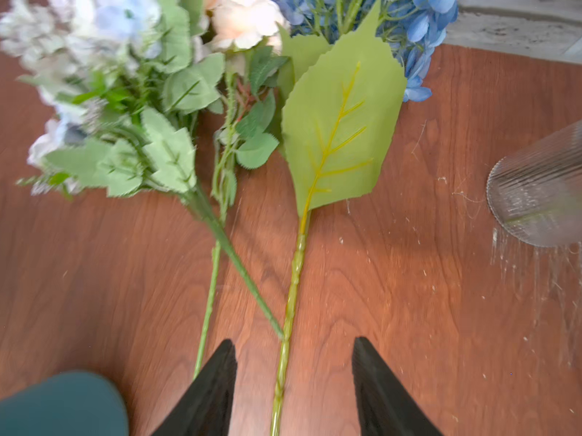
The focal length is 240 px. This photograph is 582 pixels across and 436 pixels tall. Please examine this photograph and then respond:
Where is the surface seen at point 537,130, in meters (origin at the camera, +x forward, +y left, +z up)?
(0.249, -0.258, 0.085)

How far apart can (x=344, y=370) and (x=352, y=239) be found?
0.10 metres

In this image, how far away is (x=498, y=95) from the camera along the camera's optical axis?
26.0cm

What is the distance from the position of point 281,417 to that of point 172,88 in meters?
0.27

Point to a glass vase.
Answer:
[571, 181]

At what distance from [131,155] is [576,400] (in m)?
0.41

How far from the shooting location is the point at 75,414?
175mm

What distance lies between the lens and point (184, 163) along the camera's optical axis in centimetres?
19.9

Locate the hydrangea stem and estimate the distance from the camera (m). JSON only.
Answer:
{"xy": [293, 288], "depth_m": 0.219}

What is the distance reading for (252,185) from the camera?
246 mm

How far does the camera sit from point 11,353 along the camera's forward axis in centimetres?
22.1

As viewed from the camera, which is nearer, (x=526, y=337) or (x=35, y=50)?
(x=35, y=50)

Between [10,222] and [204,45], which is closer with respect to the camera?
[204,45]

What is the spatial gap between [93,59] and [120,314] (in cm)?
19.3

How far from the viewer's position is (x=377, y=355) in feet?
0.27

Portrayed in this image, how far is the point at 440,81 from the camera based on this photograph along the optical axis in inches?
10.46

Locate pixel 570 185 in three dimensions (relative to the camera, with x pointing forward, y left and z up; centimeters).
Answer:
(16.5, -19.4, 2.1)

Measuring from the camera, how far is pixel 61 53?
170mm

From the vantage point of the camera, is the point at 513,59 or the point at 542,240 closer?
the point at 542,240
